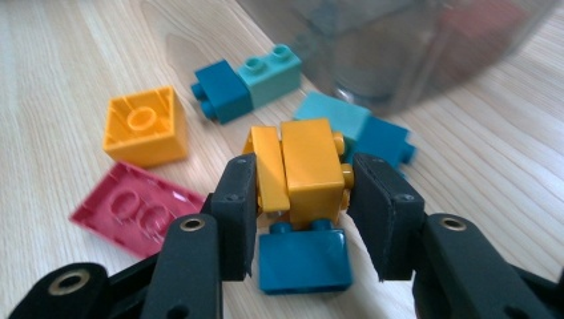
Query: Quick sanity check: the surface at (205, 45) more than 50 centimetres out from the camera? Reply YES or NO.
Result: NO.
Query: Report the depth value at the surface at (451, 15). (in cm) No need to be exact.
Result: 10 centimetres.
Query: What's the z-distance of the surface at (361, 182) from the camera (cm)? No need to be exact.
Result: 9 centimetres.
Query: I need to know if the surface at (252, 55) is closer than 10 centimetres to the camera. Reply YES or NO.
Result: NO.
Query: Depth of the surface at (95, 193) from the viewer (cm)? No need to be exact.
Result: 12 centimetres.
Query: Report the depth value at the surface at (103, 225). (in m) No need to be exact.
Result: 0.12 metres.
